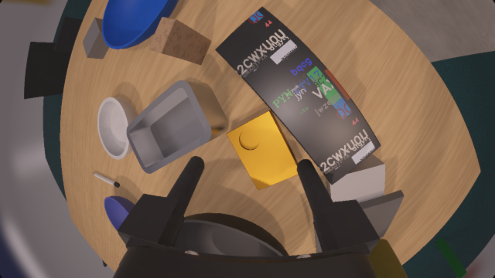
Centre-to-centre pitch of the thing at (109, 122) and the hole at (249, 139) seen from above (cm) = 18.0
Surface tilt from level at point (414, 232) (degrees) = 0
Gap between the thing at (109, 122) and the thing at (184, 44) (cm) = 9.3
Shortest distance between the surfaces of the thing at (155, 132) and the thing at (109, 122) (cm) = 1.2
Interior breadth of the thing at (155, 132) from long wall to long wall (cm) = 4.4
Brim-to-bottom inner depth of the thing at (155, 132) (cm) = 3.3
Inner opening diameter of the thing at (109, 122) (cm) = 7.2
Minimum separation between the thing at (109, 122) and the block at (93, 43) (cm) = 8.5
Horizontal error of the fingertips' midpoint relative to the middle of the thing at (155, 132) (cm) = 8.5
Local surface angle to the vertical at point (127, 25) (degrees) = 53
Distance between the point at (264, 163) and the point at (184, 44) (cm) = 12.1
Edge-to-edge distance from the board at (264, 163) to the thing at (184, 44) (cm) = 7.2
